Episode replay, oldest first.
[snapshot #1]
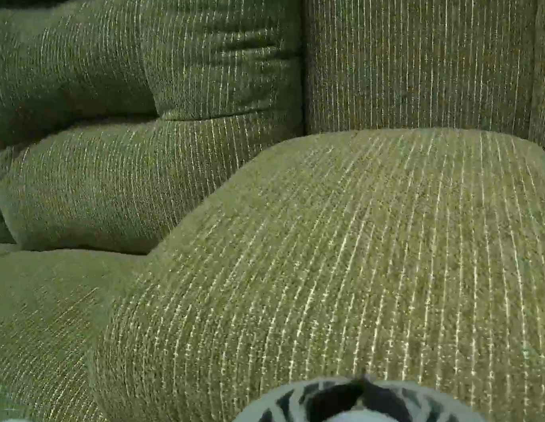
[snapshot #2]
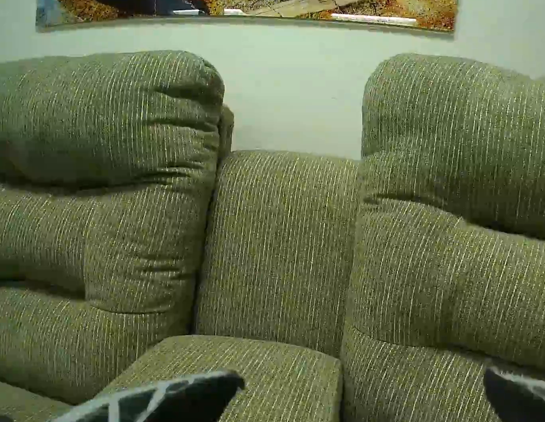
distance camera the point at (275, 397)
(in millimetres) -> 480 millimetres
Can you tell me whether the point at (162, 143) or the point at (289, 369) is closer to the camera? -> The point at (289, 369)
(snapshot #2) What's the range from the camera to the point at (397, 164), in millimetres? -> 602 millimetres
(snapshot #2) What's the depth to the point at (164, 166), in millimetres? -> 719 millimetres
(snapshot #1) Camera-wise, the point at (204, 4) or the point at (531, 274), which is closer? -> The point at (531, 274)
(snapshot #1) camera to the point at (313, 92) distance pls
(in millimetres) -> 534 millimetres
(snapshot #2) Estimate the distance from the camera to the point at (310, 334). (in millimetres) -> 708 millimetres
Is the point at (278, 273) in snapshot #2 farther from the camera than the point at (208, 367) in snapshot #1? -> Yes
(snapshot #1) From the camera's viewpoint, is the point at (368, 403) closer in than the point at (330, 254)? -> Yes
